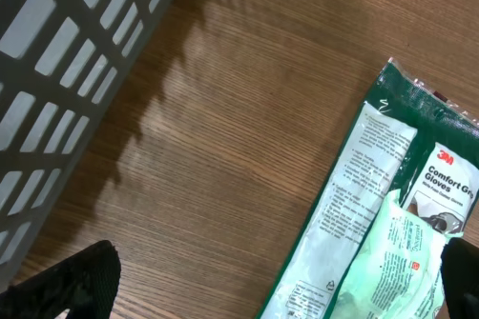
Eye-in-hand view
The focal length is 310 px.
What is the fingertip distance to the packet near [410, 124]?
21.8 cm
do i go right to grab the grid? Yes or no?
no
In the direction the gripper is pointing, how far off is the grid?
7.3 cm
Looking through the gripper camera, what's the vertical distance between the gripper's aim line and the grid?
up 6.1 cm
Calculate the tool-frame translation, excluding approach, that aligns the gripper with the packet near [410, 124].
right 11.4 cm, down 2.8 cm
